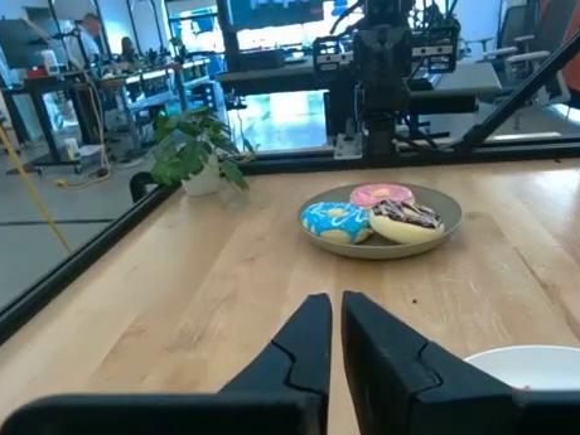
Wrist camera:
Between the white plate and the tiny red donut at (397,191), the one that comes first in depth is the white plate.
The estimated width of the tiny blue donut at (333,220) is 0.077 meters.
